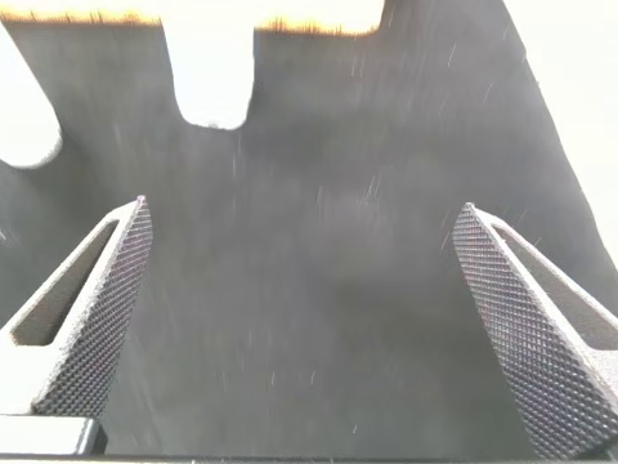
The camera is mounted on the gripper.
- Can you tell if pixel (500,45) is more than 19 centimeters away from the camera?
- yep
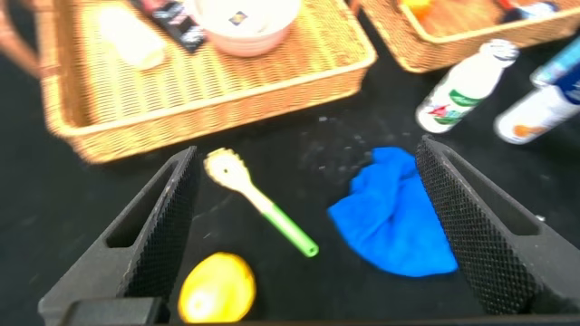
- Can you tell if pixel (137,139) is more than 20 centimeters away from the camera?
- yep
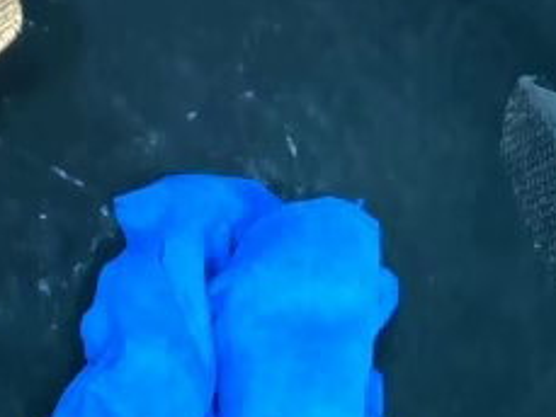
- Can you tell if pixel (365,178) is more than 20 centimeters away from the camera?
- yep
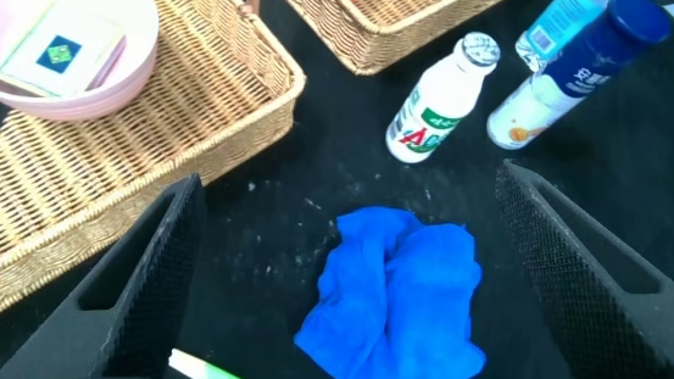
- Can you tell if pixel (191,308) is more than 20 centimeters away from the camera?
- yep
